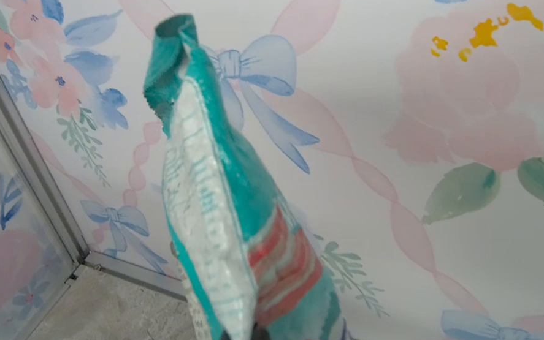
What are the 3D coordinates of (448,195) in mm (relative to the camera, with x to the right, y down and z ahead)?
(168, 20, 414)

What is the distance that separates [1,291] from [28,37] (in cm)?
40.7

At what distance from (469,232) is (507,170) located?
0.264ft

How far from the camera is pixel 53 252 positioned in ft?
2.48

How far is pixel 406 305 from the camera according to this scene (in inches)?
20.90

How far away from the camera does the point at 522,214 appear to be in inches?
15.60

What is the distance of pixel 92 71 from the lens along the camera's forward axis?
499mm

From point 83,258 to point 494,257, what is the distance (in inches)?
26.49

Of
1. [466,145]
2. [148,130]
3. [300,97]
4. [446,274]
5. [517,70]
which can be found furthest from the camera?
[148,130]

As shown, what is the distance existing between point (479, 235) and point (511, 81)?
0.526 feet

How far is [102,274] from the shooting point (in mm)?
723

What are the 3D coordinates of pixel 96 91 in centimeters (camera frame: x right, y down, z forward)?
(-23.1, -9.8, 51.9)

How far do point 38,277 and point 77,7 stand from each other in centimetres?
49.6

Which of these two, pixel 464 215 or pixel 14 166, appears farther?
pixel 14 166

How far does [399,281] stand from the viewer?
0.51 metres

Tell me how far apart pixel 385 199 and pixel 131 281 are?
1.559 ft

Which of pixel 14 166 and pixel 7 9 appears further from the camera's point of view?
pixel 14 166

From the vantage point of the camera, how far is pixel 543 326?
1.533ft

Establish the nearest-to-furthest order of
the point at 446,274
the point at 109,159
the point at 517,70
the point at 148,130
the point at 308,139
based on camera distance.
the point at 517,70
the point at 308,139
the point at 446,274
the point at 148,130
the point at 109,159

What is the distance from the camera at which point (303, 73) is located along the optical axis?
1.287 ft

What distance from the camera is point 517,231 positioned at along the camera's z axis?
409 mm

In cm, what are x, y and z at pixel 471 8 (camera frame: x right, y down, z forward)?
(14.8, -11.4, 30.6)
